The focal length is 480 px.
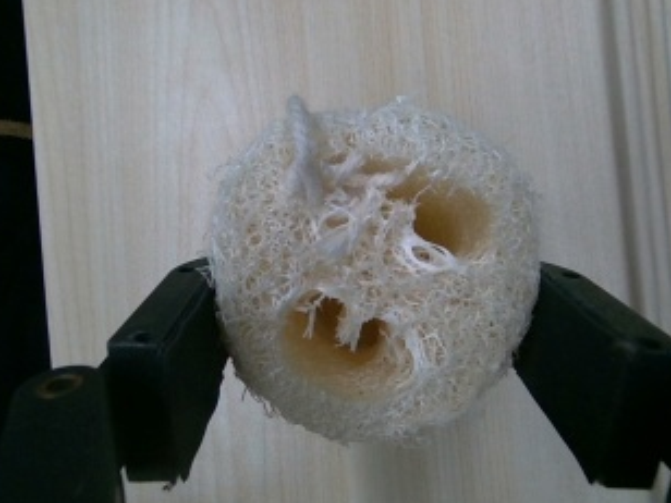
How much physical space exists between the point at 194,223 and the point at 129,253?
0.027 metres

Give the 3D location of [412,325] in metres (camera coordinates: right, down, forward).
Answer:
(0.011, 0.011, 0.071)

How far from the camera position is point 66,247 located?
172 mm

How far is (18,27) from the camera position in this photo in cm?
28.1

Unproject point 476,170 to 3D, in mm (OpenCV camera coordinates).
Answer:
(20, -11, 67)

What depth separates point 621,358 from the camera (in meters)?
0.064

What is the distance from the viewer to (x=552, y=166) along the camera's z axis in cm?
16.1

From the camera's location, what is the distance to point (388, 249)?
0.070 m

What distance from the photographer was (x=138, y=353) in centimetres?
6.3

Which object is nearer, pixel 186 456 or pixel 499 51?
pixel 186 456

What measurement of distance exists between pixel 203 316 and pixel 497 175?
5.0cm

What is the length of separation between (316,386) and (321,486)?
112mm

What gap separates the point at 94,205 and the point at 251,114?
0.220 ft

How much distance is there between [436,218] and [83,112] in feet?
0.512

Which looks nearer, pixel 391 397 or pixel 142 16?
pixel 391 397

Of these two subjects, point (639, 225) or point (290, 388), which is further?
point (639, 225)

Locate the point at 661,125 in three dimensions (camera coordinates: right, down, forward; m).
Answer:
(0.108, -0.042, 0.158)

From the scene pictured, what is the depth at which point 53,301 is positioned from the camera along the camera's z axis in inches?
6.77

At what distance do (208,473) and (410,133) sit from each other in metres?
0.151

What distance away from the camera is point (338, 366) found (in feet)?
0.242

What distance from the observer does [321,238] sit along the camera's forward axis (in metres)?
0.067
